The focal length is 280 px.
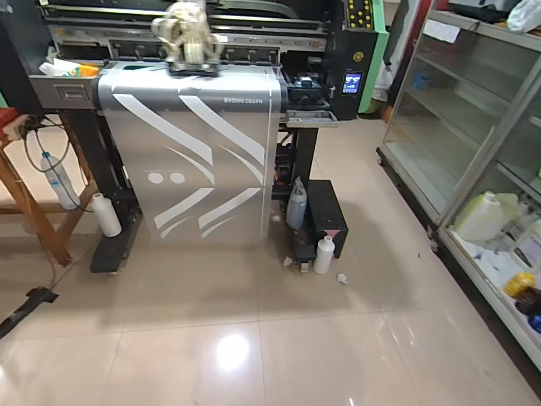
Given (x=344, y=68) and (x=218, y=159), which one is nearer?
(x=344, y=68)

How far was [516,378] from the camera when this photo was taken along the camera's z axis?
4.216 ft

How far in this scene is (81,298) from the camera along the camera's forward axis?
1347mm

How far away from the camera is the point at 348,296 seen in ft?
4.812

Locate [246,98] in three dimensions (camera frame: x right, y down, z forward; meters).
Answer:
(-0.085, -0.363, 0.981)

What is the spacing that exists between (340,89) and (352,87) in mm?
45

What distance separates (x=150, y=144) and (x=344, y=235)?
1066 mm

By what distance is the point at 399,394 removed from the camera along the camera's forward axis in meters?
1.201

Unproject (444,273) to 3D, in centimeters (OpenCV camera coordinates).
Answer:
(103.5, 41.9, 167.9)

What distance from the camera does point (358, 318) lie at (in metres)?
1.410

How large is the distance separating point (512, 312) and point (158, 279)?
5.619 feet

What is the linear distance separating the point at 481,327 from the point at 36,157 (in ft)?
7.877

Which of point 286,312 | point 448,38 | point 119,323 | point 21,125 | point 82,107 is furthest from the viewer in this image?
point 448,38

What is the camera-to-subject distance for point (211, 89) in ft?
3.134

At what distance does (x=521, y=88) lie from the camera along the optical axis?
1.400m

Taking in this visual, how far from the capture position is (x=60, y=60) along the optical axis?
1.026m

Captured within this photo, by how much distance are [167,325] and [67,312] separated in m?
0.458

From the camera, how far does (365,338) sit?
1357mm

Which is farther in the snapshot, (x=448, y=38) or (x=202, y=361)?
(x=448, y=38)

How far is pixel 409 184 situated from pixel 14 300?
242.6 centimetres

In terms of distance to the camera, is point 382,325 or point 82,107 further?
point 382,325

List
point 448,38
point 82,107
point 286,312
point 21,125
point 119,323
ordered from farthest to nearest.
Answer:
point 448,38, point 286,312, point 119,323, point 21,125, point 82,107

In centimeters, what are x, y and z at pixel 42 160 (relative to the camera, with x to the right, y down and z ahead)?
(-106.1, -19.8, 131.5)
